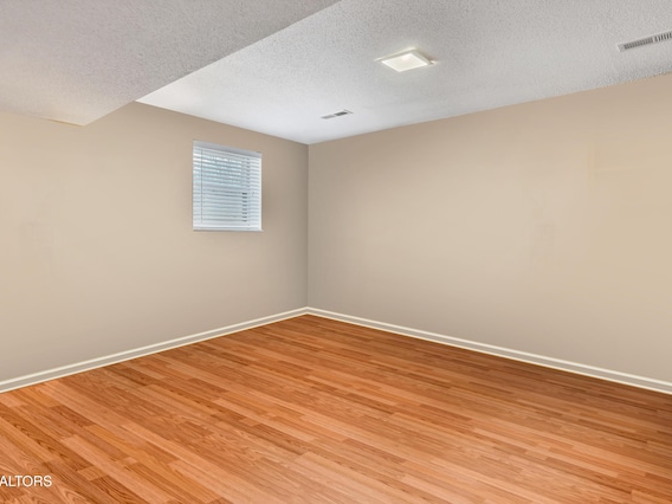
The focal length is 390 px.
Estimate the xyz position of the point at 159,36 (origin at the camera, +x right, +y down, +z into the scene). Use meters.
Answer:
(-0.86, -1.05, 1.88)

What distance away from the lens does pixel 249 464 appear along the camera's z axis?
2.12 meters

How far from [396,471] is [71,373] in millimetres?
2935

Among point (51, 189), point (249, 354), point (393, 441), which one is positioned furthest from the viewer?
point (249, 354)

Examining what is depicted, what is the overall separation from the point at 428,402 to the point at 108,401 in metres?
2.37

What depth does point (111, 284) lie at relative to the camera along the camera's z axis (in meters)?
3.70

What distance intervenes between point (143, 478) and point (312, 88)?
122 inches

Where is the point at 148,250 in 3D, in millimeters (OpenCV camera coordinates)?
(-1922, -18, 3967)

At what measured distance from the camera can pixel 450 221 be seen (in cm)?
448

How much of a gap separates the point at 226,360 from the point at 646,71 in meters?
4.34

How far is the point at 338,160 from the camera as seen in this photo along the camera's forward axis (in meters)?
5.46

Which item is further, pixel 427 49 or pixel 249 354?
pixel 249 354

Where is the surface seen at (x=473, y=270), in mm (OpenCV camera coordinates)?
(1495, 200, 4317)

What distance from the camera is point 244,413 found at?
271cm

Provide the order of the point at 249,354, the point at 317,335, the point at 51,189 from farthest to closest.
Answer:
the point at 317,335 → the point at 249,354 → the point at 51,189

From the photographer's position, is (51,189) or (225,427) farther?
(51,189)

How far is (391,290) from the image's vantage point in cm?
501

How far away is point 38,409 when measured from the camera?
2677 millimetres

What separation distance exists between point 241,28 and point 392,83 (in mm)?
1809

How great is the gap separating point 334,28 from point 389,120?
7.06 feet

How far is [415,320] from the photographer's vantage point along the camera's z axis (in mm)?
4794

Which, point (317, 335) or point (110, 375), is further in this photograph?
point (317, 335)

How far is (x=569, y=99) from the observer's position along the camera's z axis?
3689 mm
